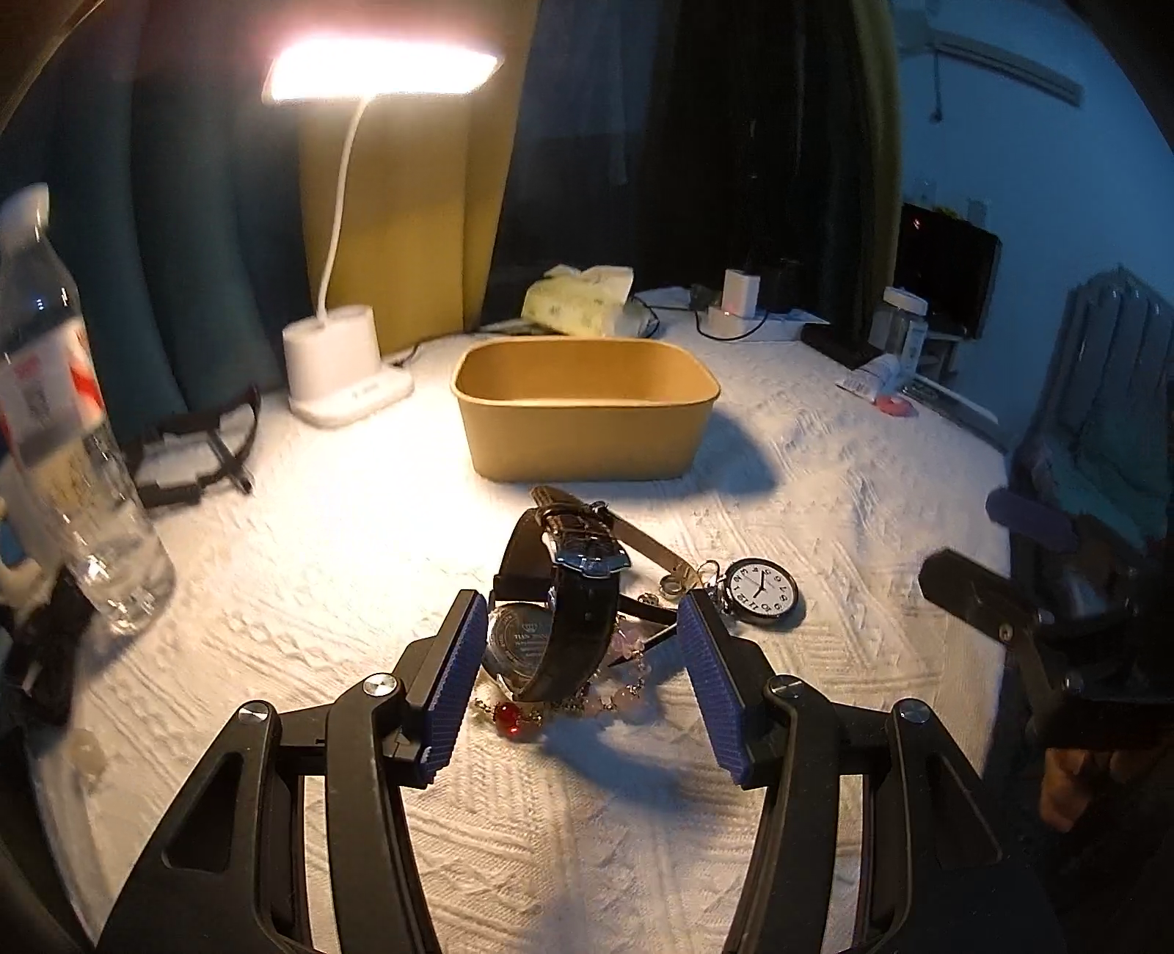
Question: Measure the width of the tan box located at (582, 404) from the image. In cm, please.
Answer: 14.4 cm or so.

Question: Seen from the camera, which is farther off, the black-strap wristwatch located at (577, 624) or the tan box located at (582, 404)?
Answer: I'd go with the tan box.

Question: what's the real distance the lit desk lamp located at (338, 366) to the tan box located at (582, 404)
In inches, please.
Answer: Estimated: 9.4 in.

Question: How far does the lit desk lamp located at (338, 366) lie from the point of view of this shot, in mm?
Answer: Estimated at 338 mm.

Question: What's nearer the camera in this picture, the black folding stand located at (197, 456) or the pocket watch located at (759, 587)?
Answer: Should be the pocket watch.

